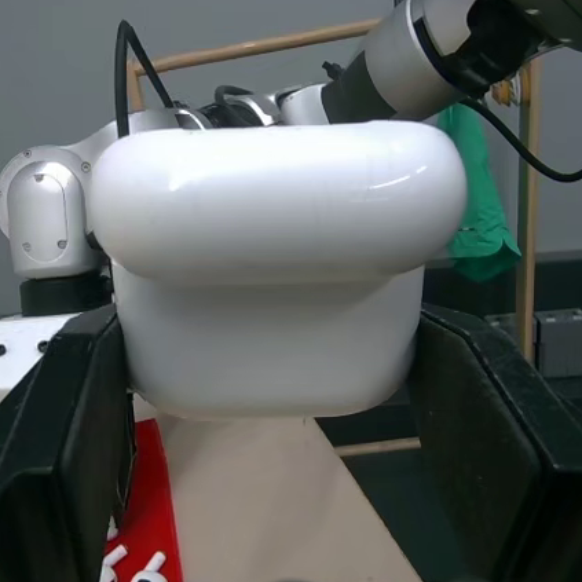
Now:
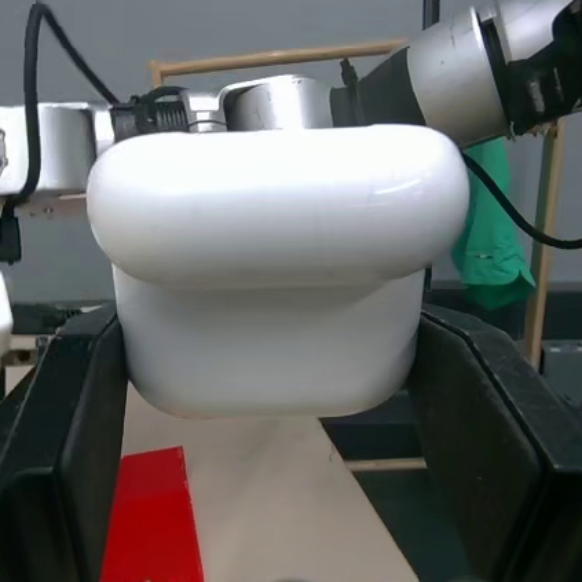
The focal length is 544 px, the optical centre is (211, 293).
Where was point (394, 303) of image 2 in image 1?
on the gripper
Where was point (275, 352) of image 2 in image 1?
moved
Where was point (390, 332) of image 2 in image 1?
on the gripper
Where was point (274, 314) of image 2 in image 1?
moved
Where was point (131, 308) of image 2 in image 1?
on the gripper
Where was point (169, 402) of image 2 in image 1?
on the gripper
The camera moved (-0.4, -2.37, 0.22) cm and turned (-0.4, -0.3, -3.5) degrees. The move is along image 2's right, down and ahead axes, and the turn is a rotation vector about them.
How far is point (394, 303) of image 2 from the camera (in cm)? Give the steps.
Same point in image 1: it moves with the camera, so can't triangulate
Estimated depth ≈ 8.3 cm
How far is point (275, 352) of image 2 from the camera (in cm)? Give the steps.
Same point in image 1: it moved, so can't triangulate
Estimated depth ≈ 8.8 cm
